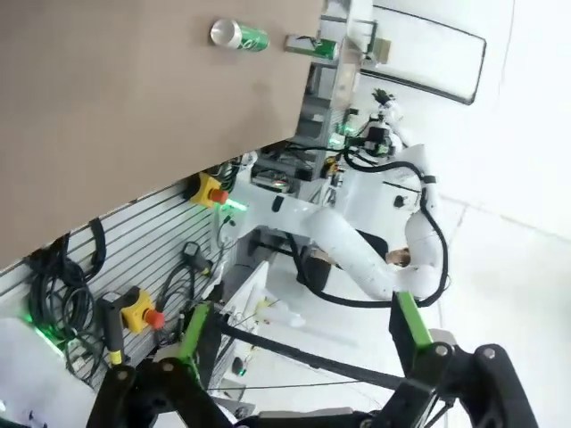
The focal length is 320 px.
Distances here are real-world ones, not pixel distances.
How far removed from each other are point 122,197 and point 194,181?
429mm

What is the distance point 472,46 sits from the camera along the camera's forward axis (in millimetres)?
3178

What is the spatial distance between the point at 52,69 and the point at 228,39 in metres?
0.296

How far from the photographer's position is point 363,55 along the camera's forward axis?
9.085 ft

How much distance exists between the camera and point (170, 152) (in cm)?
47.8

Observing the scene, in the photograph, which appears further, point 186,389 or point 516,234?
point 516,234

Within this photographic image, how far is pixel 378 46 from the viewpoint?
273.8 cm

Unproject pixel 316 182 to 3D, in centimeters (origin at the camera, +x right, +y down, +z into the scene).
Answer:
(25.2, -32.3, 280.7)

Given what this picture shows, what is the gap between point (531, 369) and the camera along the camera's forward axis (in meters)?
2.678

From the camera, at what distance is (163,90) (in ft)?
1.343

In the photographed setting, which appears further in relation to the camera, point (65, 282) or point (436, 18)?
point (436, 18)

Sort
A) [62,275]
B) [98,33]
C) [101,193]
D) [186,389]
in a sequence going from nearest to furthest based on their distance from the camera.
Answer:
[186,389] < [98,33] < [101,193] < [62,275]

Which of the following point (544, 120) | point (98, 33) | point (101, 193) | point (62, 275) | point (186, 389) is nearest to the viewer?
point (186, 389)

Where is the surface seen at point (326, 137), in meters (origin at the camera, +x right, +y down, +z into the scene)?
(0.303, -0.640, 2.469)

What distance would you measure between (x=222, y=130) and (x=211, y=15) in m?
0.232

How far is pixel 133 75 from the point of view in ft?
1.124

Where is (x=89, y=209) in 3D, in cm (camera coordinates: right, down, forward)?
(-24.4, -1.3, 34.7)

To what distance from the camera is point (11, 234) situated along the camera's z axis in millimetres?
239

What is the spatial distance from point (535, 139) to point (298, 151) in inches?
128.29

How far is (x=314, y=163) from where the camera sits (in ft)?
8.754

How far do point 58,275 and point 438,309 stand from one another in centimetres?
414.8

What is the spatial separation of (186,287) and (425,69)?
3871mm

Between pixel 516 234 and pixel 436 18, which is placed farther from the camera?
pixel 516 234
